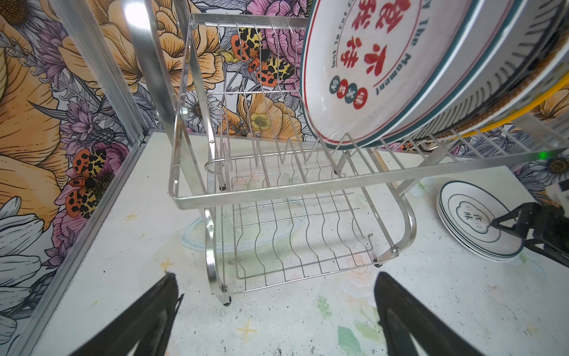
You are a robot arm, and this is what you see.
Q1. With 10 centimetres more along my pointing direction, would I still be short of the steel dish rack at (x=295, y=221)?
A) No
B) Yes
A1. B

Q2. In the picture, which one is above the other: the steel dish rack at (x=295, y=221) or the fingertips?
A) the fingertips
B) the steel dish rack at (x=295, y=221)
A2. B

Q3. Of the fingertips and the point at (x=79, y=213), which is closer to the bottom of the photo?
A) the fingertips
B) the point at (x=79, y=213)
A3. A

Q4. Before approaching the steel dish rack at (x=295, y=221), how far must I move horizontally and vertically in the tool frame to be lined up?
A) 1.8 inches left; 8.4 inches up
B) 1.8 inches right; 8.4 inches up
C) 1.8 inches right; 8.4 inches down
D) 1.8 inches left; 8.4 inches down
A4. C

